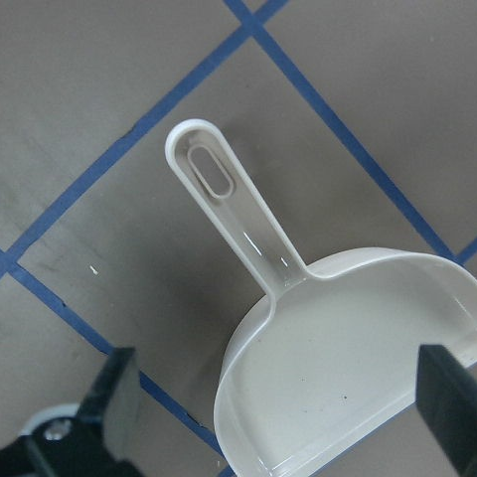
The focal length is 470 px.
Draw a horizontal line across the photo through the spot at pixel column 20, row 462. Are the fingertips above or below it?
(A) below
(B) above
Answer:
B
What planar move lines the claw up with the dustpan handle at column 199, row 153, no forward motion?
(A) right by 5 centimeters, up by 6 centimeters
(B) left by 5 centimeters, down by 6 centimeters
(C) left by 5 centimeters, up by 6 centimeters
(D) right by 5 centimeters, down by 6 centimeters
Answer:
C
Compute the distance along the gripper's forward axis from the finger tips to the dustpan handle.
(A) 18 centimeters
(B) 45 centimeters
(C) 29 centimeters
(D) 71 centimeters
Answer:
A
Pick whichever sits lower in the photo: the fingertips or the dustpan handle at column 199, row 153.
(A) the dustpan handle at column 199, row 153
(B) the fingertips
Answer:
B
